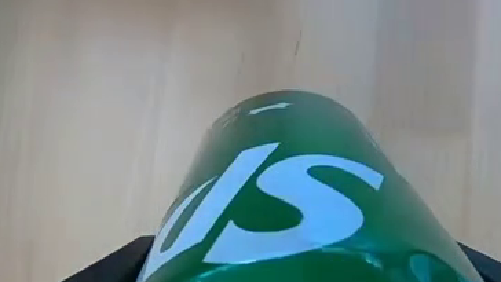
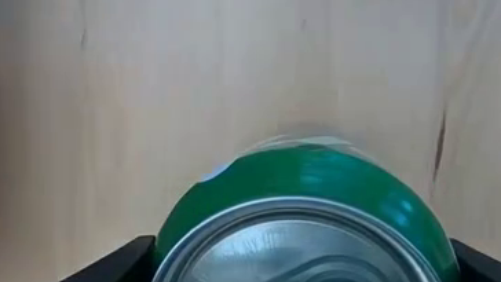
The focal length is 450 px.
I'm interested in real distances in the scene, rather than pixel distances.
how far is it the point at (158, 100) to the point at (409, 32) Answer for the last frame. ~11.7 cm
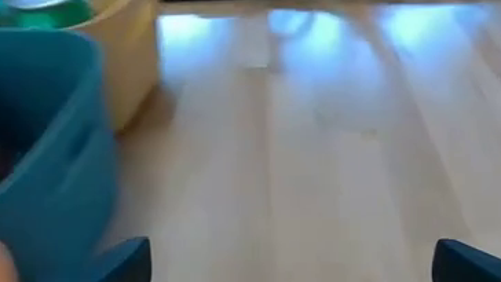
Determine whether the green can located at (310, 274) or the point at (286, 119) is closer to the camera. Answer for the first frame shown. the green can located at (310, 274)
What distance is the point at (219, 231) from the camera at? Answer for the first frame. ~6.7 cm
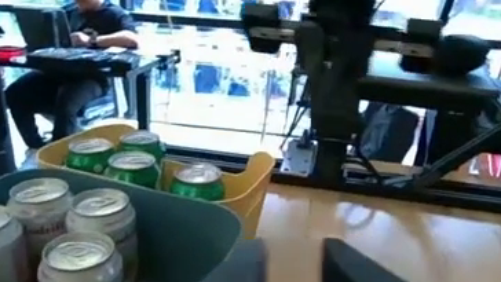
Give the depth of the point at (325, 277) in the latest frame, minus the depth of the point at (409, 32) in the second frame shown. -10.8 cm
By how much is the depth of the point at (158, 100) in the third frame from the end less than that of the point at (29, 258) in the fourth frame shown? 18.8 cm
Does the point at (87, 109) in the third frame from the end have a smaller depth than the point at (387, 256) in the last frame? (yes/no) yes
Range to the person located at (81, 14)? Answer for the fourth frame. ~273.9 cm
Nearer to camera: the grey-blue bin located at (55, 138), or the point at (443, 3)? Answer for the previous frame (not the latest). the grey-blue bin located at (55, 138)
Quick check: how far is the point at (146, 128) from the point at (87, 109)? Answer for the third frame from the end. ~3.0 cm
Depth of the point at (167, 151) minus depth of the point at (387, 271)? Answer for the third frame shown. ~10.2 cm
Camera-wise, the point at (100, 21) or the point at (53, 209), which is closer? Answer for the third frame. the point at (53, 209)
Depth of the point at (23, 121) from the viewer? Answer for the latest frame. ~230.0 cm
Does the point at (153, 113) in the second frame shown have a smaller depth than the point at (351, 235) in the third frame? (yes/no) yes
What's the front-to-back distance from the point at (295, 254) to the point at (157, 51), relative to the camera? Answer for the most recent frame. ~197.4 cm
